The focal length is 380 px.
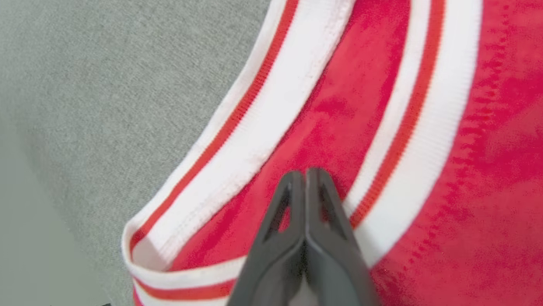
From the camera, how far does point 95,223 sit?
0.171 m

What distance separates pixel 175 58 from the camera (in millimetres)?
169

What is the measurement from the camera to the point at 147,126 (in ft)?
0.549

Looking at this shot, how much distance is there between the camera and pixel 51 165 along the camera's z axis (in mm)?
203

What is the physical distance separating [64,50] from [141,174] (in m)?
0.117

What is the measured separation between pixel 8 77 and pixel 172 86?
0.166 m

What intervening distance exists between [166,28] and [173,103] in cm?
4.2

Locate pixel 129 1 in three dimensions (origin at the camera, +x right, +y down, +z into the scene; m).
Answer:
(-0.077, -0.082, 0.205)

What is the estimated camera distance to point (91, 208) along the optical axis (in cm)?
17.5

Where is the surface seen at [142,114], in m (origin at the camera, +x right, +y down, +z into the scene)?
(-0.056, -0.017, 0.171)

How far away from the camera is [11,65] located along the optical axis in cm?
26.5

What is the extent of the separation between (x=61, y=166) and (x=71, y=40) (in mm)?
80

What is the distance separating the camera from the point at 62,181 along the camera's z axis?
19.4cm

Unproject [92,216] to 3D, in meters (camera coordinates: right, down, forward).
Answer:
(-0.077, 0.027, 0.173)

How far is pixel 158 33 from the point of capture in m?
0.181

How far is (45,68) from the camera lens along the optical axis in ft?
0.767
